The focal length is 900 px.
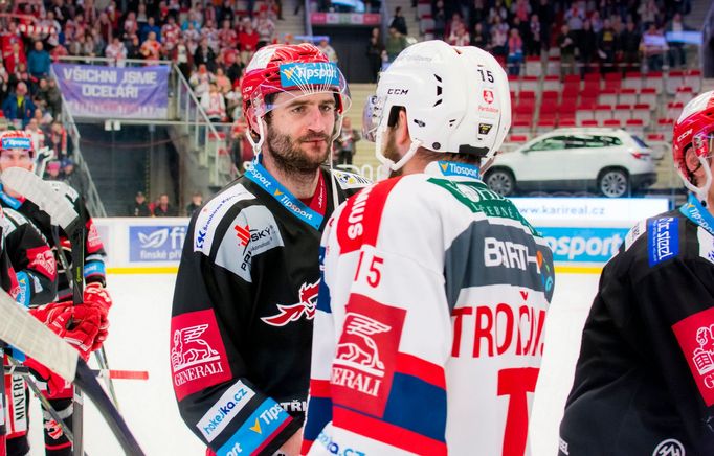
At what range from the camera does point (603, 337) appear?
1858 mm

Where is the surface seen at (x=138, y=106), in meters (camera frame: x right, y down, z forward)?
(-2.63, -1.47, 10.86)

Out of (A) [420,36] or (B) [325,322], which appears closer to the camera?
(B) [325,322]

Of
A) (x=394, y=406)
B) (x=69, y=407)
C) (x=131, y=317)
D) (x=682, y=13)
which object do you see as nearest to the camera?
(x=394, y=406)

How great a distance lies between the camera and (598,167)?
10.7 m

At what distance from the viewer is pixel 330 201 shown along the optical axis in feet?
6.45

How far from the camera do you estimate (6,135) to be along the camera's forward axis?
156 inches

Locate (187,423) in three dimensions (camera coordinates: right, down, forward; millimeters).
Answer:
(-307, 354, 1634)

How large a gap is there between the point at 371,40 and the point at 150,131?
726 cm

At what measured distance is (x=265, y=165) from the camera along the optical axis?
6.26ft

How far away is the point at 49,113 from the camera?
10.2 metres

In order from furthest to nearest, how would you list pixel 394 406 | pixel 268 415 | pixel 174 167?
1. pixel 174 167
2. pixel 268 415
3. pixel 394 406

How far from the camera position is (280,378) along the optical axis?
173 centimetres

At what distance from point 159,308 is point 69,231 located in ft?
16.4

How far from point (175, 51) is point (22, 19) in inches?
84.2

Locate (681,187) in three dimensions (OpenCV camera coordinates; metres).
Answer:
(3.63, -0.45, 10.08)

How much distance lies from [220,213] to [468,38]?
47.6 feet

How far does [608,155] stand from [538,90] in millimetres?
3114

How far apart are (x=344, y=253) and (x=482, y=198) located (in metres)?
0.22

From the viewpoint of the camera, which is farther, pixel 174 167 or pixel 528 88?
pixel 528 88

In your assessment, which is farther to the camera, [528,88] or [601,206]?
[528,88]

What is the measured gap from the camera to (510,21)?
16641 mm

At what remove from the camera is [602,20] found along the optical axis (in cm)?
1639
